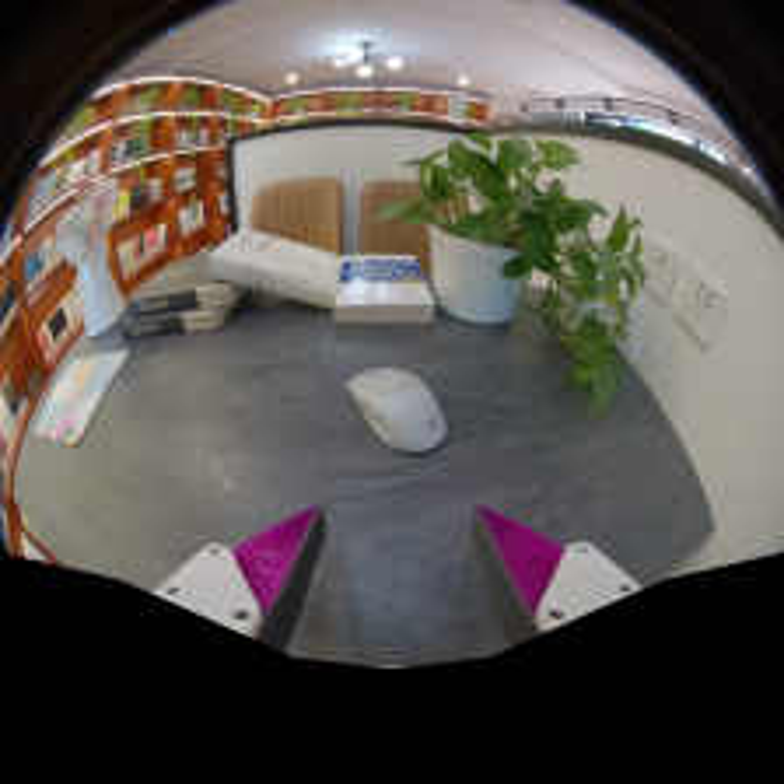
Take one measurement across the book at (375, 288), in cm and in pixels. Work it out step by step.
Real size ≈ 13.7 cm
Endpoints: (337, 288), (428, 288)
Apparent size = 428 − 337 = 91 px
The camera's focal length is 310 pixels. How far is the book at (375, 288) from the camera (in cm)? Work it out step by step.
Distance from the camera = focal length × real size / apparent size = 310 × 13.7 / 91 = 46.7 cm
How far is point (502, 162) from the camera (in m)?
0.246
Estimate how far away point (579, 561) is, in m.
0.082
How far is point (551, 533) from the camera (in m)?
0.212
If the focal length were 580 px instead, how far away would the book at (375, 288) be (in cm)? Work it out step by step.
Distance from the camera = focal length × real size / apparent size = 580 × 13.7 / 91 = 87.3 cm
